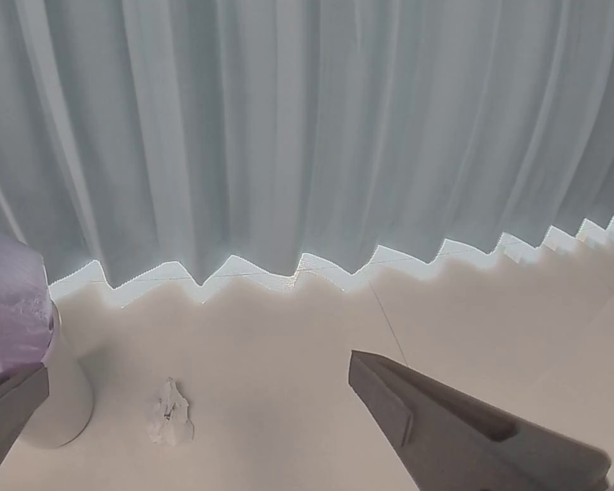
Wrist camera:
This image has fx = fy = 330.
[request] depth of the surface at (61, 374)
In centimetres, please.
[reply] Around 40.3 centimetres.
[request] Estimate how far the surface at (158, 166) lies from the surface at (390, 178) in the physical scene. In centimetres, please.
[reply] Around 54.3 centimetres.
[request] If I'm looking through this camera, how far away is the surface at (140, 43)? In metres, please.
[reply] Around 0.473 metres.
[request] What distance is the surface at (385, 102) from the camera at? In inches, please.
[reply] Around 24.3 inches.
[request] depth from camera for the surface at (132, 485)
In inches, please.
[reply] Around 18.1 inches.
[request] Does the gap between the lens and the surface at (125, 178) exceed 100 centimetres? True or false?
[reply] False.
